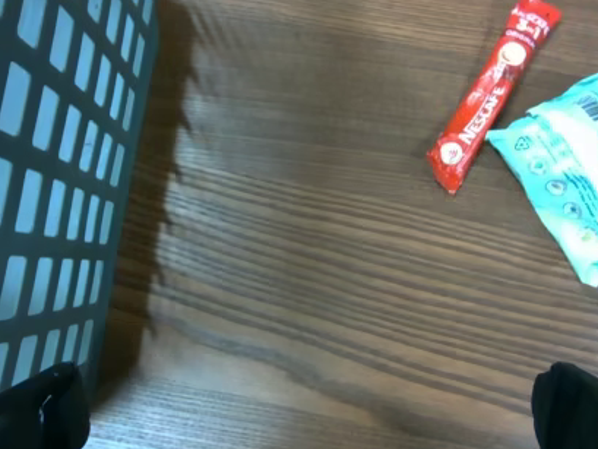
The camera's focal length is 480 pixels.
Between point (576, 438) and point (461, 369), the lens is nearest to point (576, 438).
The z-distance from the camera to point (107, 202) is 29.0 cm.
The distance from point (338, 88) to point (493, 15) is 12.7 cm.
